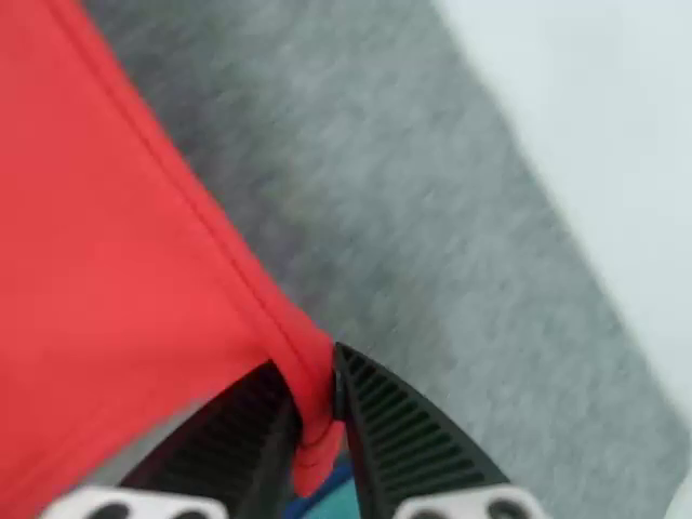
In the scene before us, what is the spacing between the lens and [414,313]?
0.315 meters

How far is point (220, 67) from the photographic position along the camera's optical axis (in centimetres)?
24.2

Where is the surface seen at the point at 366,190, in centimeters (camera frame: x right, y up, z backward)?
(0.5, 4.1, -29.2)

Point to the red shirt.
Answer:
(107, 292)

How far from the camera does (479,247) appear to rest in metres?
0.347

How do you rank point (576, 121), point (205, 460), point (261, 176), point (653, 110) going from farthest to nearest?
point (576, 121) → point (653, 110) → point (261, 176) → point (205, 460)

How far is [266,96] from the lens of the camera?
0.256m

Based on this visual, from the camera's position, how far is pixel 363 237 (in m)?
0.291

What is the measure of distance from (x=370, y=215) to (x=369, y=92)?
73mm

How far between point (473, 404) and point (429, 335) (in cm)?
6.7

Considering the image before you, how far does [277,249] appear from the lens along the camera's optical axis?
0.261 m

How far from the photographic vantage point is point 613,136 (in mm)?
333

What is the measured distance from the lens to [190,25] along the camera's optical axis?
0.233 meters

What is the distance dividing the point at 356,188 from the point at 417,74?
89mm

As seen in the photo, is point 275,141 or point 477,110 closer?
point 275,141

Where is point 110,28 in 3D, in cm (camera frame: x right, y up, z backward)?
(-10.8, 10.2, -21.5)

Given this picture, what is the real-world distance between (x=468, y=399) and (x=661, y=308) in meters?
0.189

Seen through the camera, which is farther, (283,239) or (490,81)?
(490,81)
